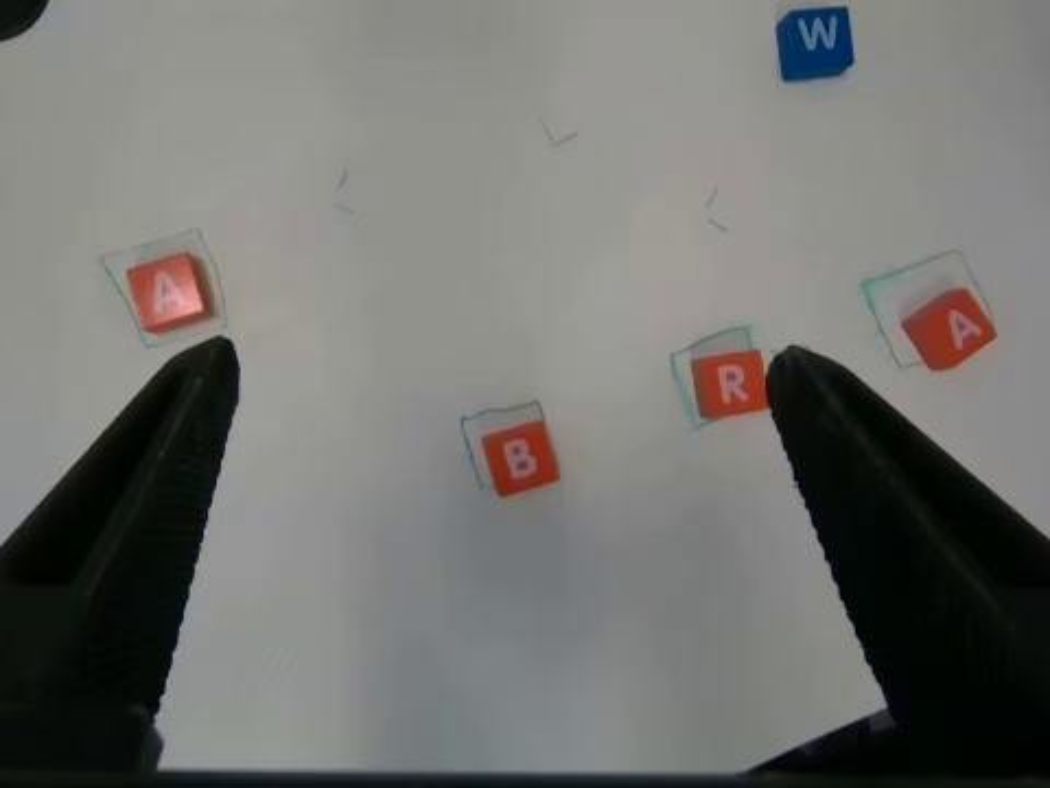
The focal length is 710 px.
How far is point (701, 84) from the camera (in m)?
0.35
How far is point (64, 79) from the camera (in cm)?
34.0
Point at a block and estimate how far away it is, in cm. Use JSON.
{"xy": [948, 327], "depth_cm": 34.3}
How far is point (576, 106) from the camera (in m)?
0.35
